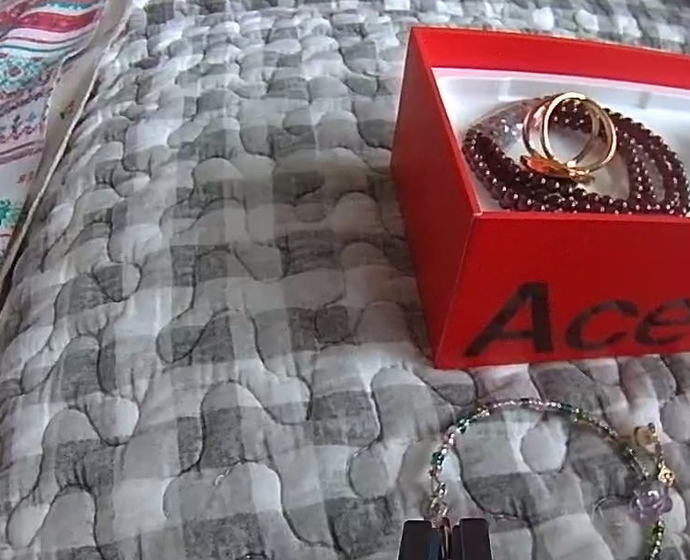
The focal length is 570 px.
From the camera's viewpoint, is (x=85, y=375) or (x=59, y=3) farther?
(x=59, y=3)

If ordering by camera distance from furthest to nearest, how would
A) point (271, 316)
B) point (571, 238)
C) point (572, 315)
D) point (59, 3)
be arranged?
point (59, 3), point (271, 316), point (572, 315), point (571, 238)

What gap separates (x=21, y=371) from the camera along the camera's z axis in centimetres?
18.9

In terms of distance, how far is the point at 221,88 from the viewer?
0.922ft

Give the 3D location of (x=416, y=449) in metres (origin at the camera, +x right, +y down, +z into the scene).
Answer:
(0.018, 0.043, 0.169)

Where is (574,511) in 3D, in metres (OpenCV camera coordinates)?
(0.057, 0.058, 0.157)

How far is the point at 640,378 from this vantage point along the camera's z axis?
0.619 ft

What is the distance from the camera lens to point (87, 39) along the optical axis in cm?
35.3

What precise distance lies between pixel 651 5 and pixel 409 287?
13.89 inches

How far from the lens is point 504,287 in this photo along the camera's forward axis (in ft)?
0.54

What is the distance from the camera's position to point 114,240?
8.59 inches

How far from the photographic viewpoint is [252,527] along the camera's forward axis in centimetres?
15.1

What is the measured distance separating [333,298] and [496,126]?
0.237ft

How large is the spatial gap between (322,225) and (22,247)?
130mm

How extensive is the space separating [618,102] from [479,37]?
5.7cm

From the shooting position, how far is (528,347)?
0.19 meters

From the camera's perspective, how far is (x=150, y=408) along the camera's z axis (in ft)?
0.57

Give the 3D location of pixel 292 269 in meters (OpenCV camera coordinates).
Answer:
(-0.016, -0.003, 0.210)

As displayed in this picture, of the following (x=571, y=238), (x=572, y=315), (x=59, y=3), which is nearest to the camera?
(x=571, y=238)

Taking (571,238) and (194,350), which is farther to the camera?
(194,350)

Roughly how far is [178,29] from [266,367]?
218 millimetres

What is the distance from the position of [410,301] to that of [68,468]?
0.363 feet
